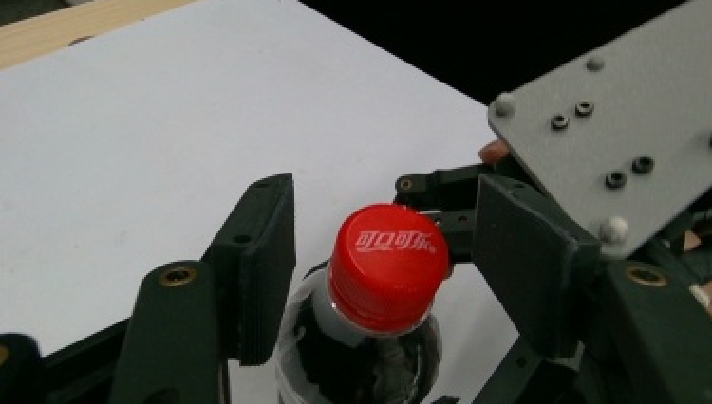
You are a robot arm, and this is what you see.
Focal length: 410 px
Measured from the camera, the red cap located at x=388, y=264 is 10.2 centimeters away.
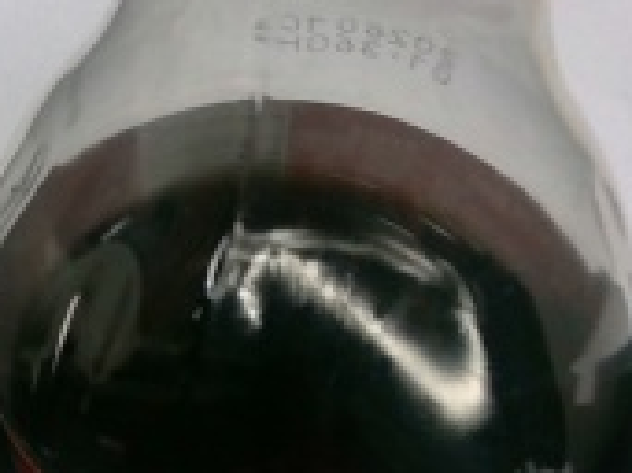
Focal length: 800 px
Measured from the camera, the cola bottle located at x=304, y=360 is 6.6 centimeters away.
